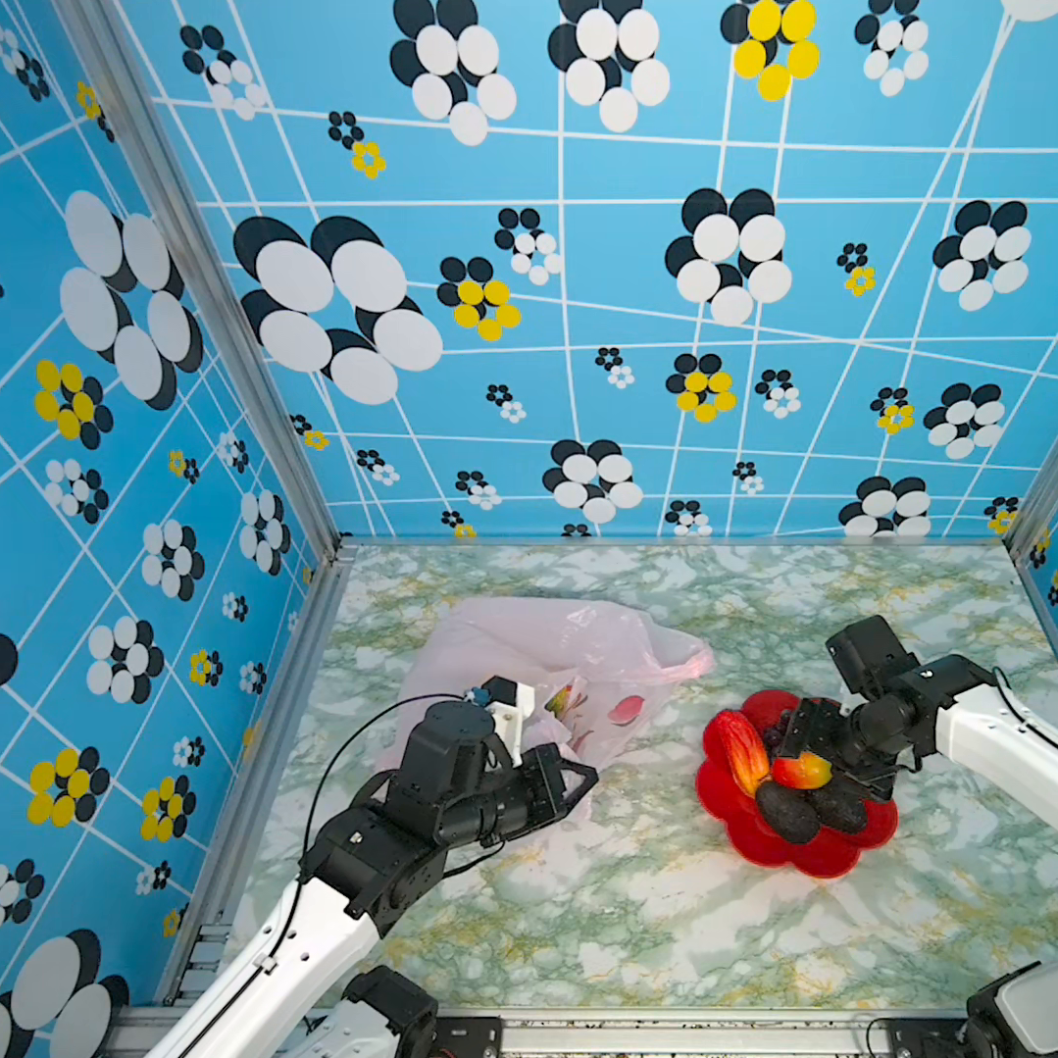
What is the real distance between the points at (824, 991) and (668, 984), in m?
0.173
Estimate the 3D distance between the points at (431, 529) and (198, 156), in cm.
59.4
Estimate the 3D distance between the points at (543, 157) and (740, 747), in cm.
74.0
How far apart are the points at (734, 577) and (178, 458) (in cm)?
79.1
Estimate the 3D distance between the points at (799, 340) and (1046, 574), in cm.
59.8
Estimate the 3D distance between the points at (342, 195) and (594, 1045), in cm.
100.1
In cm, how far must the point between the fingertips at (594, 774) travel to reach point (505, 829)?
13.0
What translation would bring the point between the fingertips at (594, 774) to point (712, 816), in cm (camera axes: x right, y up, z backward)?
13.7, -8.3, -13.8
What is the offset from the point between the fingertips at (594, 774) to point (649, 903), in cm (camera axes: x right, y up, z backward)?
6.0, -18.1, -11.8
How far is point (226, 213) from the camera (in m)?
0.863
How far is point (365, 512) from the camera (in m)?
1.229
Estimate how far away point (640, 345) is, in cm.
100.0
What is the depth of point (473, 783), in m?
0.582
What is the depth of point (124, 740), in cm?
79.9
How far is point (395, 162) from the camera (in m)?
0.826
